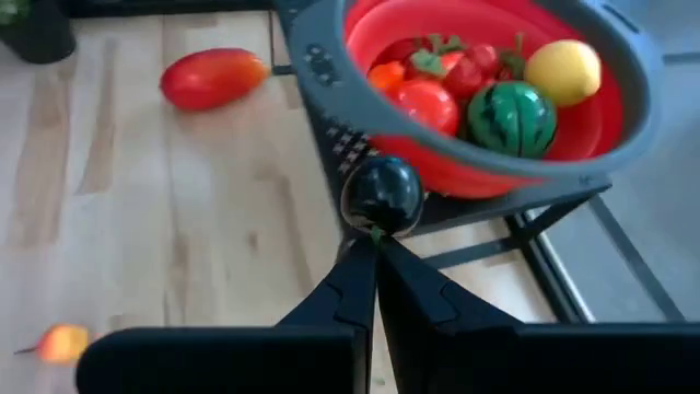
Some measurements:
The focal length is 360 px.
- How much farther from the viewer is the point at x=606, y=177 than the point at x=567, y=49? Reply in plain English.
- 43 millimetres behind.
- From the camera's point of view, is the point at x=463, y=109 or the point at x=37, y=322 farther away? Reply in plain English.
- The point at x=37, y=322 lies farther out.
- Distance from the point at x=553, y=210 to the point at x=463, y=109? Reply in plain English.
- Somewhere around 161 millimetres.
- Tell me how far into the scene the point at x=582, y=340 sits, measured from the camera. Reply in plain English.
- 35 millimetres, roughly.
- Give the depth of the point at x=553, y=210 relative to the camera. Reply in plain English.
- 323 millimetres, roughly.
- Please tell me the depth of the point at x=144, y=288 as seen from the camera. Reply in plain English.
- I'd estimate 313 millimetres.
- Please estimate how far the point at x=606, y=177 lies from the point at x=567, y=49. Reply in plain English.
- Roughly 108 millimetres.
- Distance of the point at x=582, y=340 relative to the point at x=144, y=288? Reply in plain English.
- Approximately 351 millimetres.
